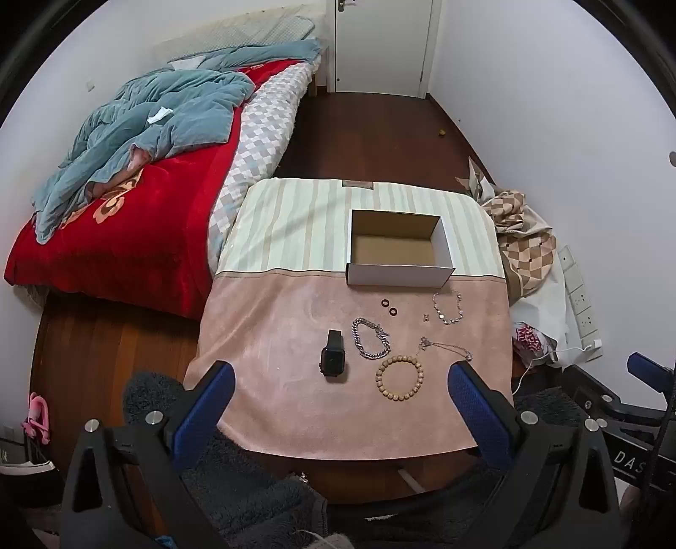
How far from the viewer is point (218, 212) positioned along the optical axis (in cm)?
50.7

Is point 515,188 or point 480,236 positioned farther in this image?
point 515,188

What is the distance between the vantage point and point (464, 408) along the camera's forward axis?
0.302ft

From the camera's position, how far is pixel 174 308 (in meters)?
0.65

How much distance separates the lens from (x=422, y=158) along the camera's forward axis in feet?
4.61

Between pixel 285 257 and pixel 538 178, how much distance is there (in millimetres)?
1134

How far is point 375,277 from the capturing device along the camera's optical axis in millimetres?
437

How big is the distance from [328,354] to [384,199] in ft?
1.26

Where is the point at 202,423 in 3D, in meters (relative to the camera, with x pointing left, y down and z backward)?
(0.051, 0.051, -0.076)

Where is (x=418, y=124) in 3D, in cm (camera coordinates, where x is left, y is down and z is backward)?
(-59.8, -124.0, -164.0)

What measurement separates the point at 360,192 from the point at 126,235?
1.941 ft

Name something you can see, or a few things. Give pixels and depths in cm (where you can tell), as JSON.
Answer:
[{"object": "small earring", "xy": [426, 317], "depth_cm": 43.3}, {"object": "black smartwatch", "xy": [333, 357], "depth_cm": 35.5}, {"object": "stone-link bracelet", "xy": [448, 307]}, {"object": "silver chain bracelet", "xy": [371, 338]}, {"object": "open cardboard box", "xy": [444, 254], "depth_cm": 43.9}, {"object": "wooden bead bracelet", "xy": [399, 377]}]

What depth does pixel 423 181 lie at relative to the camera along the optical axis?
129.2 centimetres

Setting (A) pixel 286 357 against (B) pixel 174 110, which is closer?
(A) pixel 286 357

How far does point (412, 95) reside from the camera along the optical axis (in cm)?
193.5

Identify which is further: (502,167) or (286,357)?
(502,167)

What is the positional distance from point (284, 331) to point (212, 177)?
419 mm

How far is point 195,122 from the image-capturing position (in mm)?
586
